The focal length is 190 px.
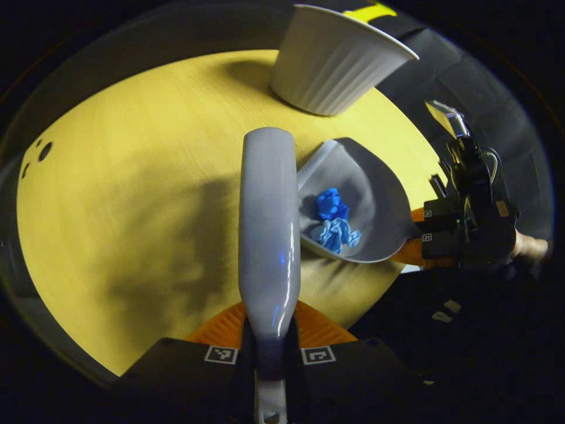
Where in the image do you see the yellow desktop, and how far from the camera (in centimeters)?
(130, 206), 17.7 centimeters

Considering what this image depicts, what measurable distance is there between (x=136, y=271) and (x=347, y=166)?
33.9 centimetres

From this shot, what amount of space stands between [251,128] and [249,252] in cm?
24.0

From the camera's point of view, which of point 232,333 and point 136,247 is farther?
point 136,247

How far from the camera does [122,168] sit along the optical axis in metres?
0.18

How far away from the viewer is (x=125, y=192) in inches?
7.02

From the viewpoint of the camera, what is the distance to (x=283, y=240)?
98 mm

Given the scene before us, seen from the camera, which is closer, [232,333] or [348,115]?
[232,333]

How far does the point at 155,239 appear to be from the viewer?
0.18 meters

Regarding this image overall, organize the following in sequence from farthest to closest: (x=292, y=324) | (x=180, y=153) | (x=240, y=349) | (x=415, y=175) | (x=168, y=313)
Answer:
(x=415, y=175) → (x=180, y=153) → (x=168, y=313) → (x=292, y=324) → (x=240, y=349)

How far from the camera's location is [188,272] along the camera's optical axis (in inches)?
7.09

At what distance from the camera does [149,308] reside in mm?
151

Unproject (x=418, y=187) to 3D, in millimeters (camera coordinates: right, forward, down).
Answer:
(273, 304, -57)

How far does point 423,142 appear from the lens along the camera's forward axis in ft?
1.28

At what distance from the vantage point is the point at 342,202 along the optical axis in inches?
9.26

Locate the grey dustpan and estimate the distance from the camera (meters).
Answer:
(372, 200), 0.271 meters

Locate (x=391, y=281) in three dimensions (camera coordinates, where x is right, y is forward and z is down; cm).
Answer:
(17.9, 25.1, 12.7)

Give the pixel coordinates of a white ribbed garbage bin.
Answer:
(336, 56)

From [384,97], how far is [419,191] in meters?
0.44

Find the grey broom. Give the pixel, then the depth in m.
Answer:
[268,224], 0.099 m

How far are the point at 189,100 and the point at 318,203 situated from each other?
291 mm
